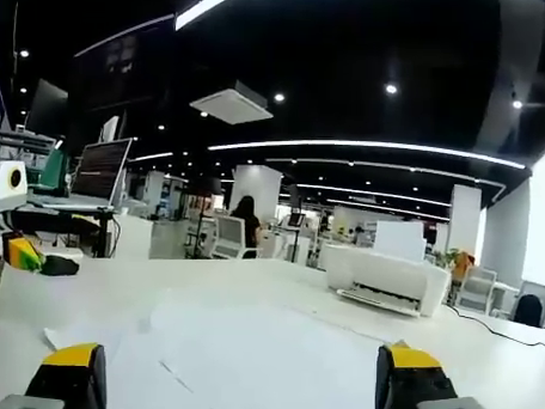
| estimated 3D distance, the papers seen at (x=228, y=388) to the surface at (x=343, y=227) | 5.44 m |
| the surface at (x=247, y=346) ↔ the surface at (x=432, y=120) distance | 4.01 m |
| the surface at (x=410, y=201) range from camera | 5.34 m |
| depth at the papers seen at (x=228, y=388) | 0.21 m |
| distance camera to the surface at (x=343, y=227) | 5.40 m |
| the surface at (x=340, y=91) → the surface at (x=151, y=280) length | 3.37 m |
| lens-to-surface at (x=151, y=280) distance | 0.52 m |
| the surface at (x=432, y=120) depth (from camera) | 3.09 m |
